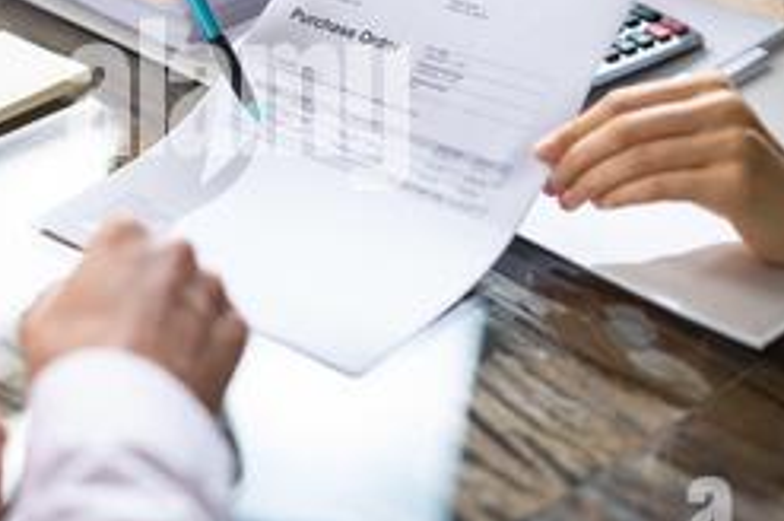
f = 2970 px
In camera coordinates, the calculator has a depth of 1.51 m.
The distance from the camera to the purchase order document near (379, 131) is 1.41 m.
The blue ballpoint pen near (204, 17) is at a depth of 1.49 m.
